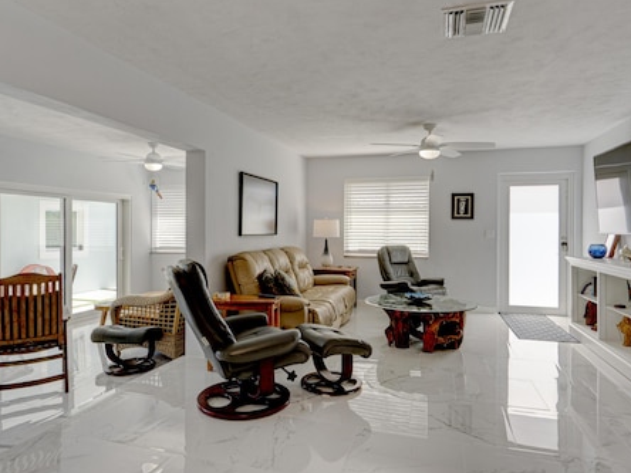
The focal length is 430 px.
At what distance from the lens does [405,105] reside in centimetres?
421

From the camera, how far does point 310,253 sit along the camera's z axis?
751 cm

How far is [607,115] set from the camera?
4555 millimetres

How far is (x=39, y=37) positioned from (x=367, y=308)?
5423mm

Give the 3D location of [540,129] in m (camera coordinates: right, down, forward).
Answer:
(2.69, -1.28, 5.17)

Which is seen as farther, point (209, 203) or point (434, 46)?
point (209, 203)

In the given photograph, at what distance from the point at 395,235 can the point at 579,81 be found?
3859mm

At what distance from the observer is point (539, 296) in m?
6.46

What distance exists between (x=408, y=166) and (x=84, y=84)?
5152 millimetres

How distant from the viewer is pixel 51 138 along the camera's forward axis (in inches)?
206

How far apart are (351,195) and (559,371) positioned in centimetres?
414

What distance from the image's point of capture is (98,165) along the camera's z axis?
6440mm

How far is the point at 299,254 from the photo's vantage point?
622 cm

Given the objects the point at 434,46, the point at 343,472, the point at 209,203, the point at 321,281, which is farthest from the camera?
the point at 321,281

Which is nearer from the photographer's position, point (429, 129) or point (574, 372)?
point (574, 372)

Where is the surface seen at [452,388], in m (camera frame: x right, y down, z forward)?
(1.09, 1.21, 3.48)

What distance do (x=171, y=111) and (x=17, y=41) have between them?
1.40 meters

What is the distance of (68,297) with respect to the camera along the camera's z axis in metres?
6.04

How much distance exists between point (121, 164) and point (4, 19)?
16.4ft

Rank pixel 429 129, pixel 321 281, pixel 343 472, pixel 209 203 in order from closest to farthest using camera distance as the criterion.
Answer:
pixel 343 472
pixel 209 203
pixel 429 129
pixel 321 281

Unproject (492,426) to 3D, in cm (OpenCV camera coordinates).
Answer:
(113, 122, 281)

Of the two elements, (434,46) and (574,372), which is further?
(574,372)

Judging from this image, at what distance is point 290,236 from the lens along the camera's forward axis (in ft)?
22.3
